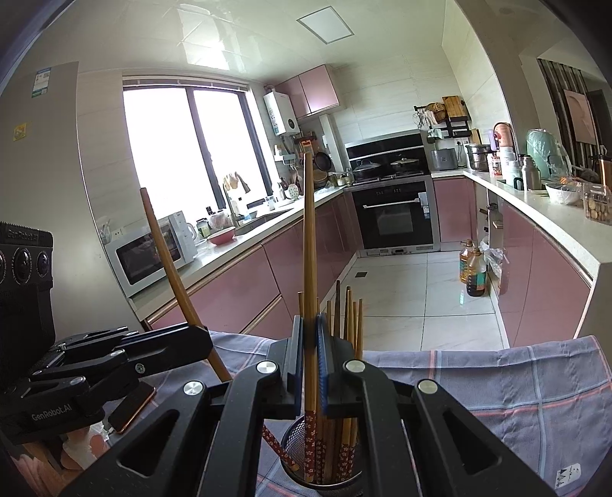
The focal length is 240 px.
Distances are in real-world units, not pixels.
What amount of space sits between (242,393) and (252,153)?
2.58 metres

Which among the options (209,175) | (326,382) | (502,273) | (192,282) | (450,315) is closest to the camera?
(326,382)

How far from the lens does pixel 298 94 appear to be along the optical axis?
227.0cm

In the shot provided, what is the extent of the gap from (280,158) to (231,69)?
1127mm

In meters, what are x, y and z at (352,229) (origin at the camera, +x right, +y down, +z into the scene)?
(0.491, -0.373, 2.479)

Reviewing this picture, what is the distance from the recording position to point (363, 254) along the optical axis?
8.421ft

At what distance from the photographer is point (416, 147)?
6.935 ft

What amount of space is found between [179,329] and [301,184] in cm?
263.6

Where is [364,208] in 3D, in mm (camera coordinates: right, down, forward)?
(587, -577, 2322)

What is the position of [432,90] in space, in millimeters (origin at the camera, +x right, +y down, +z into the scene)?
(1414, -1964, 1821)

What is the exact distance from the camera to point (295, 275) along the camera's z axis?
1509 millimetres

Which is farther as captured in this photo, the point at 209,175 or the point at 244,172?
the point at 244,172

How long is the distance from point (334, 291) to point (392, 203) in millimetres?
1031

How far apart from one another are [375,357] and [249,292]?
0.89 meters

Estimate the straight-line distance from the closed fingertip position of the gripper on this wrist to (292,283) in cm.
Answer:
135.9

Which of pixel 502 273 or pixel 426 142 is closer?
pixel 502 273

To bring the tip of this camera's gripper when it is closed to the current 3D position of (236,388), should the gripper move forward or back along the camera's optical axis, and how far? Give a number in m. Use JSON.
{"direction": "back", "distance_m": 0.061}

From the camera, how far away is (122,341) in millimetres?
97

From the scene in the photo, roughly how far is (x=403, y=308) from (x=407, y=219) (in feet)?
3.30

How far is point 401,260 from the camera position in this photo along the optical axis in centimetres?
223.3

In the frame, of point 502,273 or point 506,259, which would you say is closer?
point 506,259

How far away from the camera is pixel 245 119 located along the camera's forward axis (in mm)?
2148

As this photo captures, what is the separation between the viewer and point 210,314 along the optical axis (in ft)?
3.01

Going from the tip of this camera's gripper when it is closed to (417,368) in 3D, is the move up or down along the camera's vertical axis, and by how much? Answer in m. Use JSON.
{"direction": "down", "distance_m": 0.116}

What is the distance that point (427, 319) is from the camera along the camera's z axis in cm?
138.6

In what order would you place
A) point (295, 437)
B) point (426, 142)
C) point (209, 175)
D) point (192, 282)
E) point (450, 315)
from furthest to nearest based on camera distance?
1. point (426, 142)
2. point (209, 175)
3. point (450, 315)
4. point (192, 282)
5. point (295, 437)

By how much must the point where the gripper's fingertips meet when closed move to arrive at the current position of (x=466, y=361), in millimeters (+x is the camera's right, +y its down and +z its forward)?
(233, 106, 137)
